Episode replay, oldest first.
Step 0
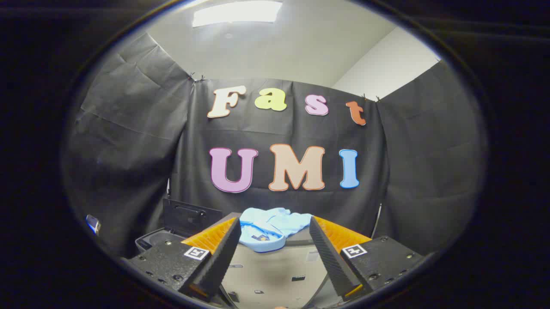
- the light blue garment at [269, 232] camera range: 29.1 cm
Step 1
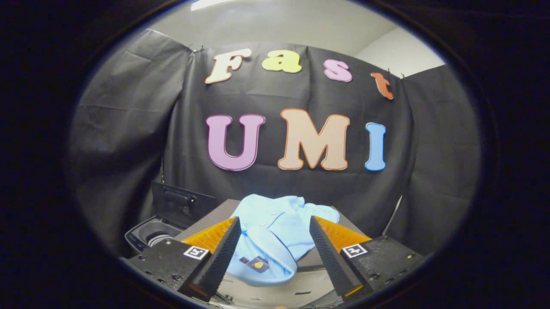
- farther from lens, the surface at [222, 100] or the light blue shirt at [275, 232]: The surface at [222, 100]
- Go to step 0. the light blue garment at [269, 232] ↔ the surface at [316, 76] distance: 248.6 cm
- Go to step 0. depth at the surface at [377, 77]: 107.0 cm
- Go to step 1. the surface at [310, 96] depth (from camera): 59.9 cm
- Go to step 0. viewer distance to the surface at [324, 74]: 182.5 cm
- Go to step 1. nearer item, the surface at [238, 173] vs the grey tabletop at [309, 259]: The grey tabletop at [309, 259]
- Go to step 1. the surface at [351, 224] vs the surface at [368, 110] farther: The surface at [368, 110]
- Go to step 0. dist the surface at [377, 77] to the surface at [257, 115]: 155.6 cm
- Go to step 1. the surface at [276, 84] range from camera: 59.9 cm
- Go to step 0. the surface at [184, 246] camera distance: 6.4 cm
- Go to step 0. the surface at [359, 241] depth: 8.1 cm
